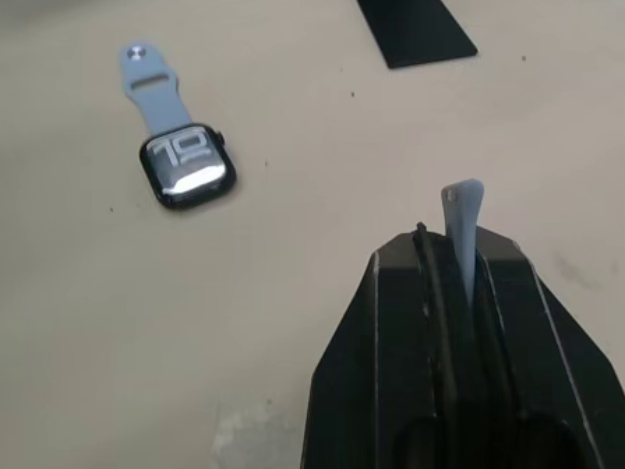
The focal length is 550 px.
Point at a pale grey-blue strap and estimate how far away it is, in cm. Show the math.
Position in the image: (148, 78)
Edges: (128, 95), (178, 78)
Size in pixels = √((178 - 128)² + (95 - 78)²) = 53 px
Real size ≈ 2.8 cm
Depth = focal length · real size / size in pixels = 550 · 2.8 / 53 = 29.1 cm
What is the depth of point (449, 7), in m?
0.365
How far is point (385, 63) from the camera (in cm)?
31.6
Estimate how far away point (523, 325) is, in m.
0.066
